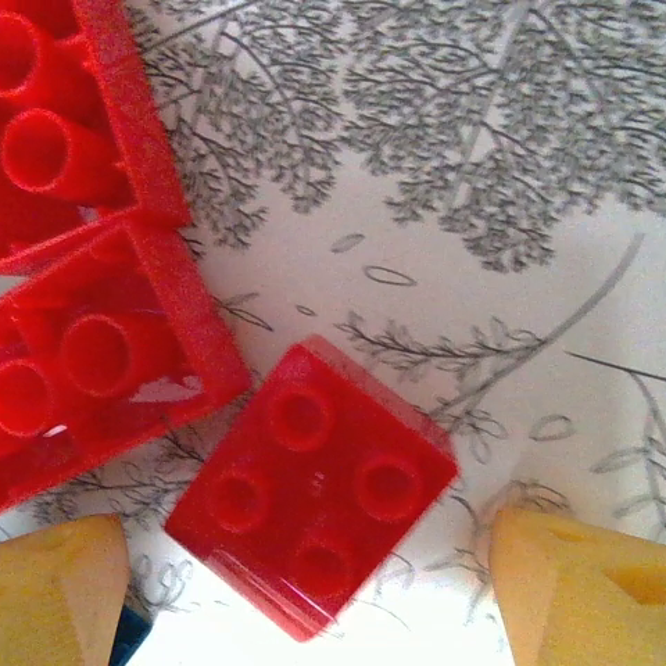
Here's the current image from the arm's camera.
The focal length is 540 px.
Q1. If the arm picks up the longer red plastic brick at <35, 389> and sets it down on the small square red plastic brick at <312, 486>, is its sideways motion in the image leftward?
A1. no

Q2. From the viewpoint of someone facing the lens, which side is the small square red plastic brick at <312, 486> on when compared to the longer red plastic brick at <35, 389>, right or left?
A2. left

